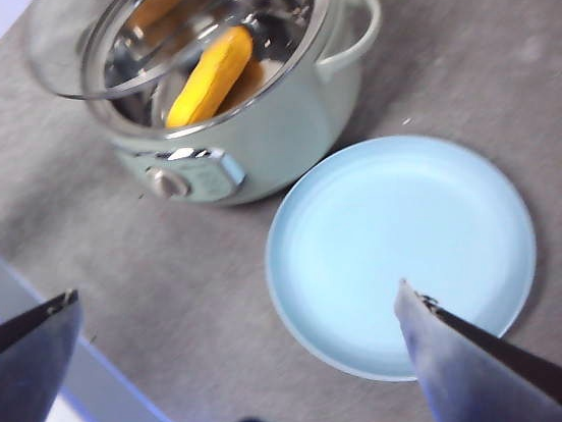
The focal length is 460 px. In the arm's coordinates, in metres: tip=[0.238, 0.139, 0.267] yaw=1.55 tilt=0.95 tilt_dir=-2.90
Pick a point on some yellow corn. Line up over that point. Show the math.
Yellow corn: pixel (223, 61)
Spot straight below the gripper: (355, 416)
Gap right in the picture: about -0.077 m
Gap up in the picture: about 0.299 m
Picture right, in the arm's axes = (cos(yaw), sin(yaw)) = (cos(1.55), sin(1.55)) = (0.021, 1.000)
Picture up, in the arm's axes = (-sin(yaw), cos(yaw)) = (-1.000, 0.021)
Move = gap right * picture right + gap up * picture up = -0.077 * (0.021, 1.000) + 0.299 * (-1.000, 0.021) = (-0.301, -0.071) m
New position = tip + move = (0.238, 0.139) + (-0.301, -0.071) = (-0.063, 0.068) m
Length of the move = sqrt((-0.301)^2 + (-0.071)^2) = 0.309 m
Lined up to begin with (within 0.02 m)? 0.309 >= 0.02, so no
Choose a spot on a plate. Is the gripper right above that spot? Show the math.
Plate: pixel (415, 209)
Spot straight below the gripper: (355, 416)
Gap right in the picture: about 0.070 m
Gap up in the picture: about 0.155 m
Picture right, in the arm's axes = (cos(yaw), sin(yaw)) = (cos(1.55), sin(1.55)) = (0.021, 1.000)
Picture up, in the arm's axes = (-sin(yaw), cos(yaw)) = (-1.000, 0.021)
Move = gap right * picture right + gap up * picture up = 0.070 * (0.021, 1.000) + 0.155 * (-1.000, 0.021) = (-0.154, 0.073) m
New position = tip + move = (0.238, 0.139) + (-0.154, 0.073) = (0.084, 0.212) m
Length of the move = sqrt((-0.154)^2 + 0.073^2) = 0.170 m
Lined up (within 0.02 m)? 0.170 >= 0.02, so no
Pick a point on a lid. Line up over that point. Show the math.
Lid: pixel (108, 32)
Spot straight below the gripper: (355, 416)
Gap right in the picture: about -0.180 m
Gap up in the picture: about 0.329 m
Picture right, in the arm's axes = (cos(yaw), sin(yaw)) = (cos(1.55), sin(1.55)) = (0.021, 1.000)
Picture up, in the arm's axes = (-sin(yaw), cos(yaw)) = (-1.000, 0.021)
Move = gap right * picture right + gap up * picture up = -0.180 * (0.021, 1.000) + 0.329 * (-1.000, 0.021) = (-0.333, -0.173) m
New position = tip + move = (0.238, 0.139) + (-0.333, -0.173) = (-0.095, -0.034) m
Length of the move = sqrt((-0.333)^2 + (-0.173)^2) = 0.375 m
Lined up to begin with (within 0.02 m)? 0.375 >= 0.02, so no
